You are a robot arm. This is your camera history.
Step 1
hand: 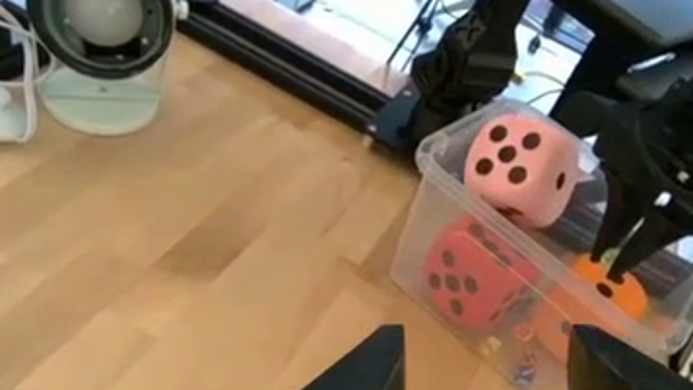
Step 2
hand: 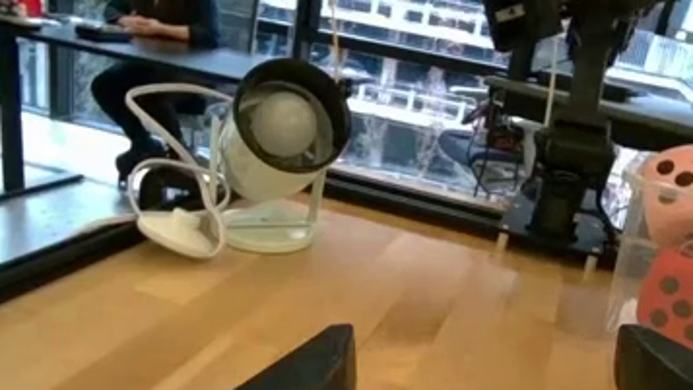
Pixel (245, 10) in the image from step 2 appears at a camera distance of 3135 millimeters.
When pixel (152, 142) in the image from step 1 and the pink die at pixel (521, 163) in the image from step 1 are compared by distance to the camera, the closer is the pink die at pixel (521, 163) in the image from step 1.
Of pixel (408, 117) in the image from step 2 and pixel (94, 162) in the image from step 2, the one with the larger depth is pixel (94, 162) in the image from step 2.
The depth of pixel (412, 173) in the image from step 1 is 746 millimeters.
